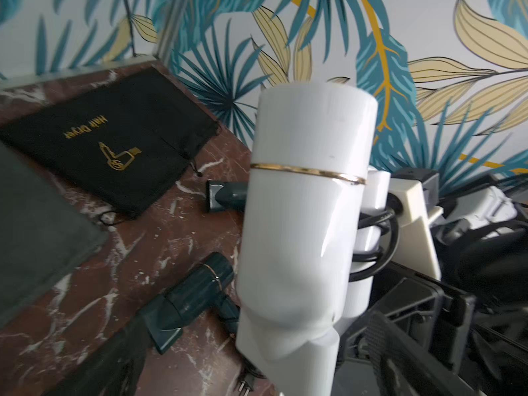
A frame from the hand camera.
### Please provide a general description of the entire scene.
A white hair dryer with a gold-coloured band is prominent in the foreground, above a reddish-brown marbled surface. A black drawstring bag with gold-coloured printing and dark green appliance parts lie nearby, with black cables and other equipment to the right. The wall behind is decorated with a pattern of tropical leaves in blue, teal and yellow tones.

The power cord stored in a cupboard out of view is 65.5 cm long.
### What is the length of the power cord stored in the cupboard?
The power cord stored in the cupboard is 65.5 cm long.

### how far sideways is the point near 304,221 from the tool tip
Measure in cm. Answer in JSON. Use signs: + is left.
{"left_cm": -2.1}

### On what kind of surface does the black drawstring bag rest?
A reddish-brown marbled surface.

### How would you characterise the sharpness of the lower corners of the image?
They appear blurred.

